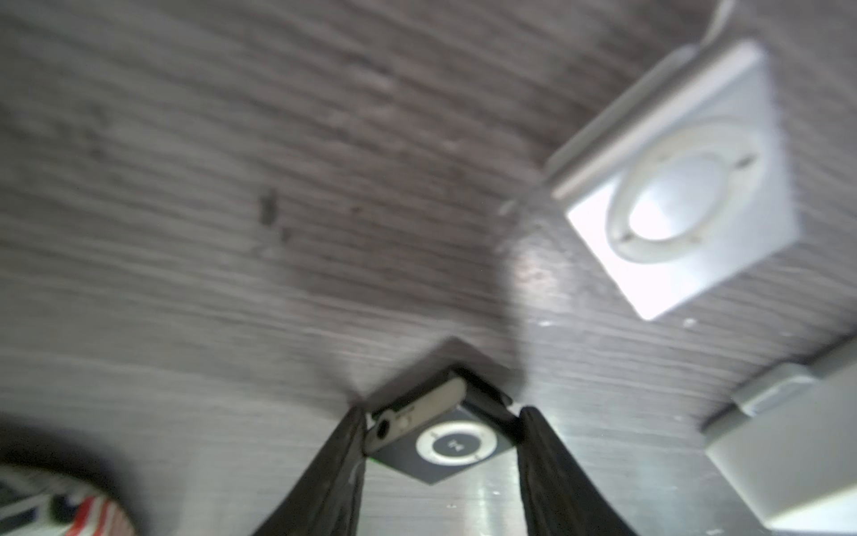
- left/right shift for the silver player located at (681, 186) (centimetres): 3.8 to the right
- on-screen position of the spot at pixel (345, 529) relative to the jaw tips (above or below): below
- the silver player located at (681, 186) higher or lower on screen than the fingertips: higher
